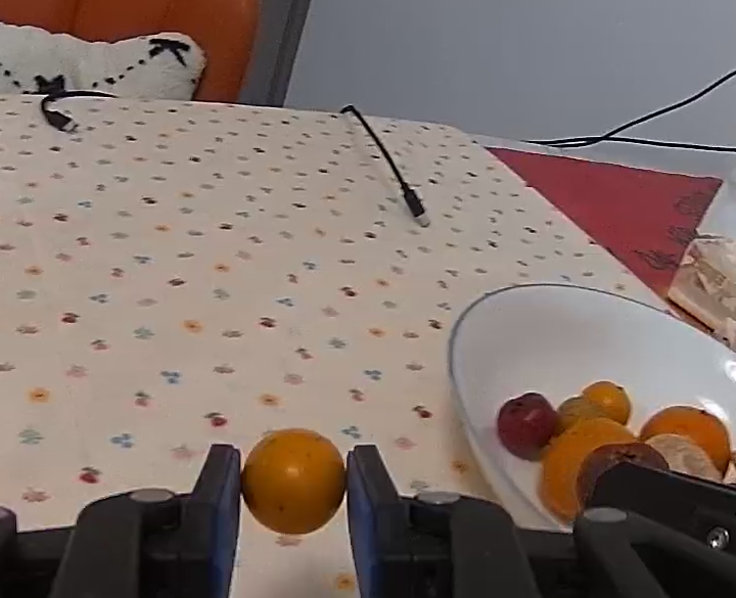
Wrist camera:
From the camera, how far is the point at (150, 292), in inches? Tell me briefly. Along the camera's viewing axis, the point at (150, 292) is 12.9 in out.
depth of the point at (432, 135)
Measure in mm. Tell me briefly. From the lens, the point at (432, 135) is about 640 mm away.
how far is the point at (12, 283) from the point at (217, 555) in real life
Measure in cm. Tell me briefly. Measured point to point, the point at (217, 555) and the point at (12, 283) are 24.5 cm apart.
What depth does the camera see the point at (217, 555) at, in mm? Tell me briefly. The point at (217, 555) is at a depth of 101 mm.
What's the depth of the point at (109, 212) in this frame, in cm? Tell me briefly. The distance between the lens and the point at (109, 212) is 37.8 cm.
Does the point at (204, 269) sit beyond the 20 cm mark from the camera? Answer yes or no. Yes.
